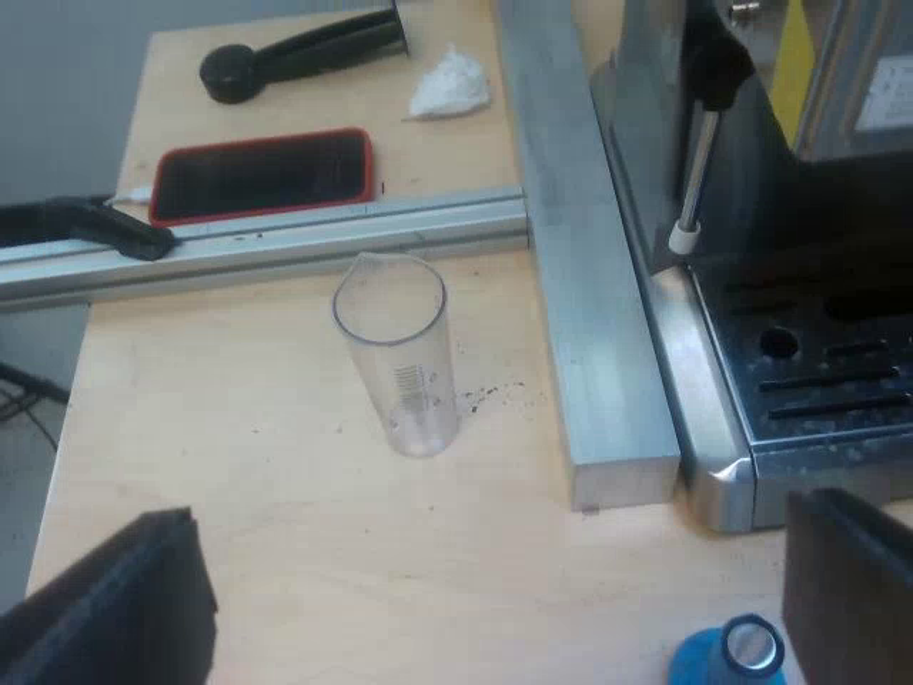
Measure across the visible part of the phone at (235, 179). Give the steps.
Real size ≈ 15.2 cm
Edge pixels: (151, 190), (373, 162)
Apparent size = sqrt((373 - 151)^2 + (190 - 162)^2) = 224 px
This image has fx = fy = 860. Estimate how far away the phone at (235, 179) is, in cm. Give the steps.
Distance = focal length * real size / apparent size = 860 * 15.2 / 224 = 58.4 cm
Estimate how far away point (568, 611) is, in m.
0.41
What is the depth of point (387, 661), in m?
0.41
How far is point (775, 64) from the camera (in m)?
0.27
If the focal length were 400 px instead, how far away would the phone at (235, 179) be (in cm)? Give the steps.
Distance = focal length * real size / apparent size = 400 * 15.2 / 224 = 27.1 cm
